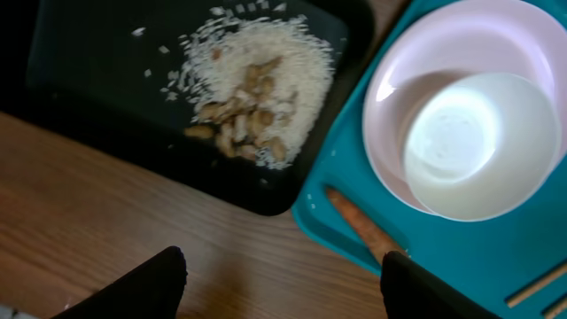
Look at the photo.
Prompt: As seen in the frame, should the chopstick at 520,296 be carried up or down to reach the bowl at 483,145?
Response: up

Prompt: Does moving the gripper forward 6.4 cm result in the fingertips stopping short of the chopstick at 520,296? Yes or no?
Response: yes

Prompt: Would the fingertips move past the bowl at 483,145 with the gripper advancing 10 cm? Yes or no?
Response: no

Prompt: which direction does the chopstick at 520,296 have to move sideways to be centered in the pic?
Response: left

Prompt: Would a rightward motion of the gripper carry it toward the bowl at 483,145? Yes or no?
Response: yes

